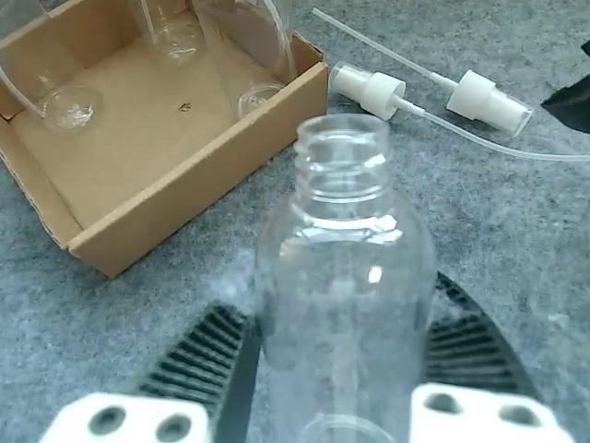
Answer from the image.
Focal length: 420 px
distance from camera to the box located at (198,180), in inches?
About 7.9 inches

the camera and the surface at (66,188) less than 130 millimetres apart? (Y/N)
N

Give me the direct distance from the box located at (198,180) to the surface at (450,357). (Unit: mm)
About 145 millimetres

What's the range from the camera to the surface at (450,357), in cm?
About 9.1 centimetres

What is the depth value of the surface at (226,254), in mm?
About 215 millimetres

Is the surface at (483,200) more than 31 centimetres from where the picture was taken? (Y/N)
N

